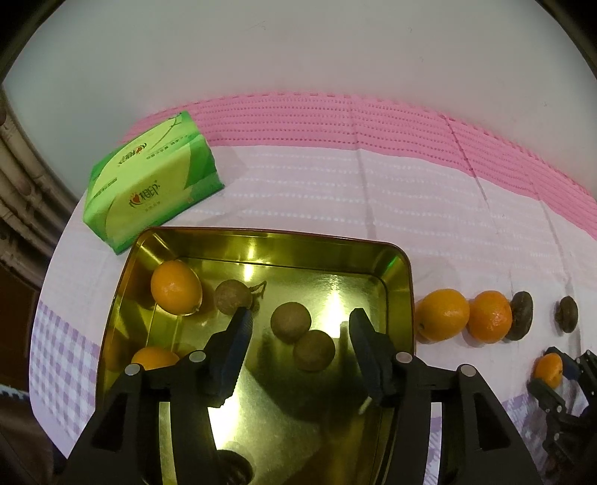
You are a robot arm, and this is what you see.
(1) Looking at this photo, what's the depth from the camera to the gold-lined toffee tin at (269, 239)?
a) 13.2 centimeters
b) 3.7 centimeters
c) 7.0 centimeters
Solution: a) 13.2 centimeters
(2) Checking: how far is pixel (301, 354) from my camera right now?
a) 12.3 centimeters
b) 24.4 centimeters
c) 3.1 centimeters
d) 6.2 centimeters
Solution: a) 12.3 centimeters
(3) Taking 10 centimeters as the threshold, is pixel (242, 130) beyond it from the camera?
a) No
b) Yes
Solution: b) Yes
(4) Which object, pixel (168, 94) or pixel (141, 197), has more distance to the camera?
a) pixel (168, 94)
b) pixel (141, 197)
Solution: a) pixel (168, 94)
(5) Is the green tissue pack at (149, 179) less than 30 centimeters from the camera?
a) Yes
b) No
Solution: a) Yes
